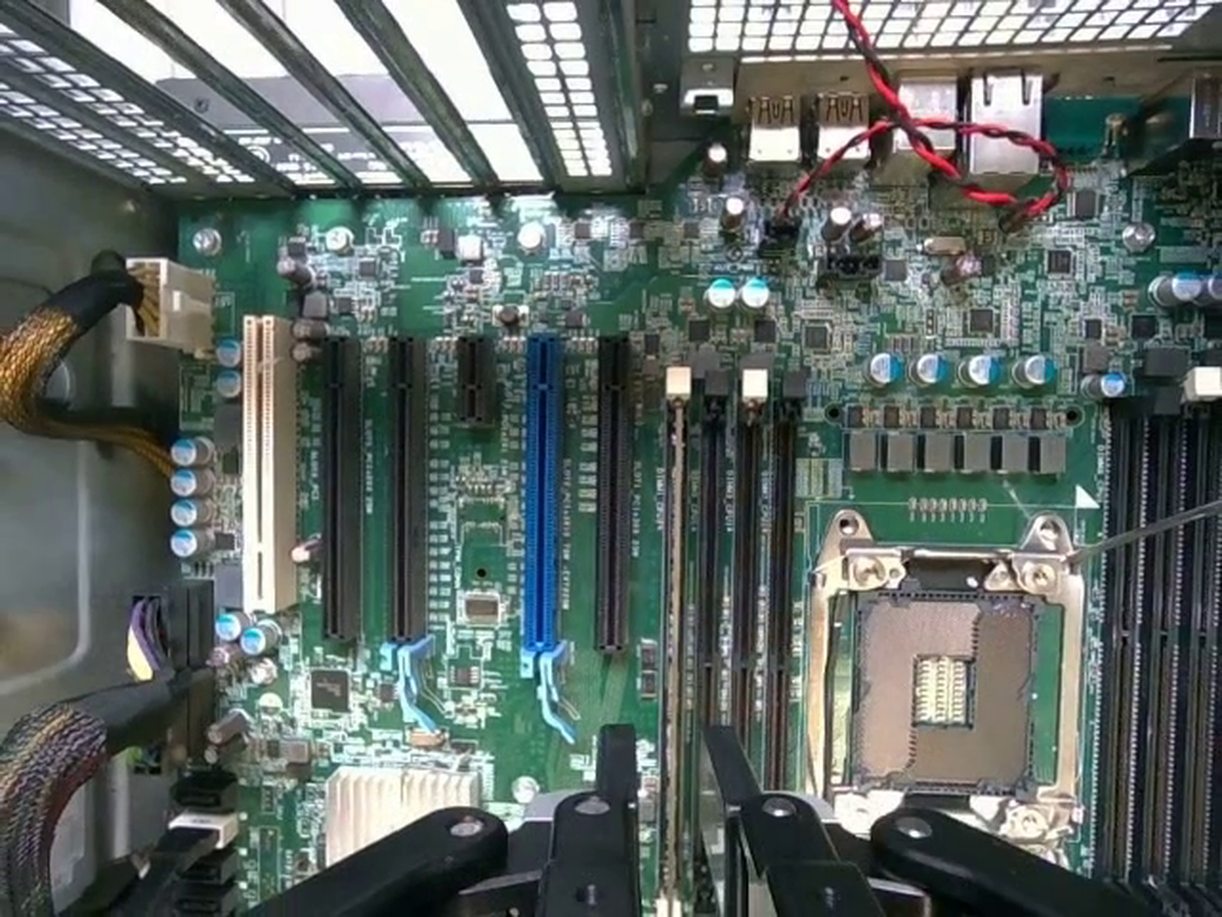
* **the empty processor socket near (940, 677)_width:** 4.7 cm
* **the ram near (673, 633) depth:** 22.1 cm
